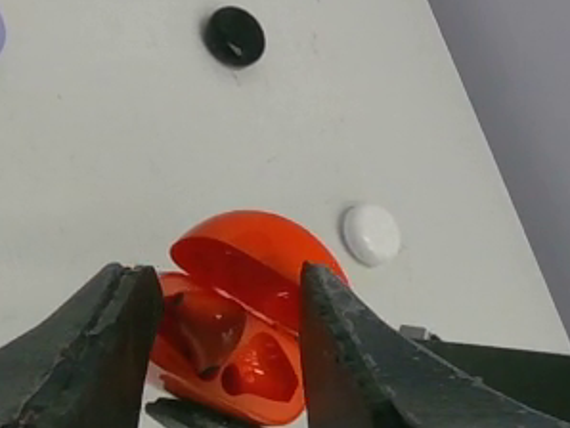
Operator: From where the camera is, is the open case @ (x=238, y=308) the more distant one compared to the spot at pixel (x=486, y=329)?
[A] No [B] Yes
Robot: [A]
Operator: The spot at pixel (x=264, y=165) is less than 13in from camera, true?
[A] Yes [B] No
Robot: [B]
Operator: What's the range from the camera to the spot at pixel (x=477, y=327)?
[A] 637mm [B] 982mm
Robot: [A]
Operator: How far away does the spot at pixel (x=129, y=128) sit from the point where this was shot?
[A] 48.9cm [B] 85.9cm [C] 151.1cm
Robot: [A]
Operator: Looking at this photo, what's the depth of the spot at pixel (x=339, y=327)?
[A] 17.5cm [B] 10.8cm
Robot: [B]
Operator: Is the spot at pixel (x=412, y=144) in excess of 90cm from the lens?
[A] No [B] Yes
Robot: [A]
